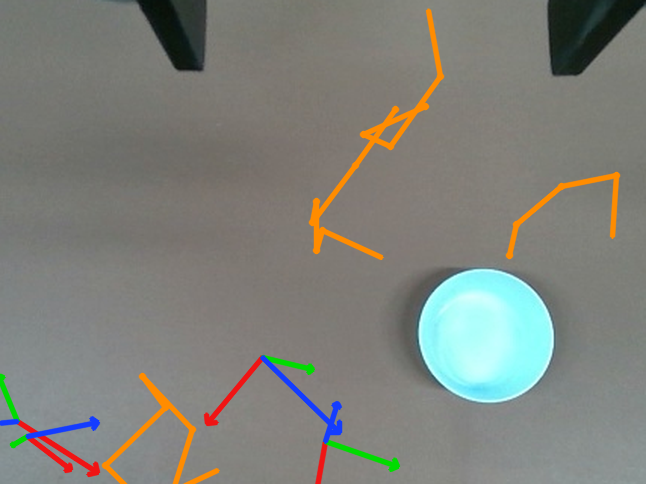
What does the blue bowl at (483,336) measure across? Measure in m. 0.121 meters.
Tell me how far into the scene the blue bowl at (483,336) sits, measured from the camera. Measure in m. 0.562 meters.
